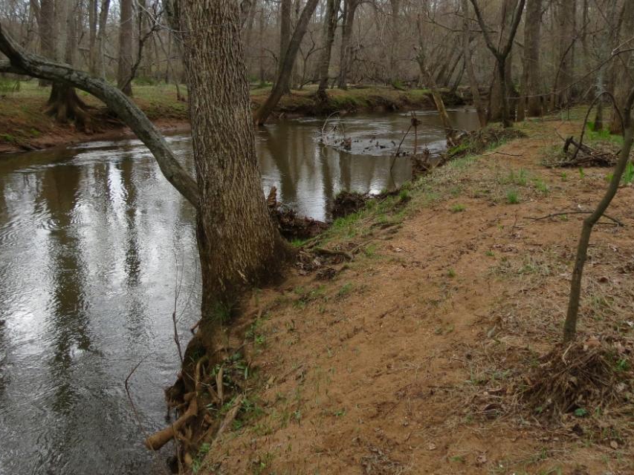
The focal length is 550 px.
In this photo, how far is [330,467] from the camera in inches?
116

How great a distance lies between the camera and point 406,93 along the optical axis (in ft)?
99.2

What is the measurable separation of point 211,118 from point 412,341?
2.55 meters

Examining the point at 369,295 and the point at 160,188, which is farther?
the point at 160,188

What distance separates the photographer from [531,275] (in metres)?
4.25

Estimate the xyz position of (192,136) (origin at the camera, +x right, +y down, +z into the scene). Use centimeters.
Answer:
(-109, -89, 497)

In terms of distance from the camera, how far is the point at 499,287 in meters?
4.20

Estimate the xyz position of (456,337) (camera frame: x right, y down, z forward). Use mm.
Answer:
(956, 683, 3687)

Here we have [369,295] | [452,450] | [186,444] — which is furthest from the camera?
[369,295]

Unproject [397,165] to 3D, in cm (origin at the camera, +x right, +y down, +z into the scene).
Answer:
(209, -188, 1412)

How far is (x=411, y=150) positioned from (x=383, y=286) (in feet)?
38.0

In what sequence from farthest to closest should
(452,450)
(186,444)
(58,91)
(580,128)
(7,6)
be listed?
(7,6) → (58,91) → (580,128) → (186,444) → (452,450)

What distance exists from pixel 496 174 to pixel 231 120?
4.41m

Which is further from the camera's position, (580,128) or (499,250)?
(580,128)

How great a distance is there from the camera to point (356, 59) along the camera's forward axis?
1999 centimetres

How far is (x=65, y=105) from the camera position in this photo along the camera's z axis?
18.6 meters

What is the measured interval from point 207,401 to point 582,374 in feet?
8.66

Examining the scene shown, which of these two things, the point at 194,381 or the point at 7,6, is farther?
the point at 7,6

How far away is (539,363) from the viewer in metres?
3.04

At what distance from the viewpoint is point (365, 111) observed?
27.7 meters

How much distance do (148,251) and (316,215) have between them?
292cm

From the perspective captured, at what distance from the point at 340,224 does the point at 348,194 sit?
1.72m

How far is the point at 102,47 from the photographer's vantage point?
45.0 feet
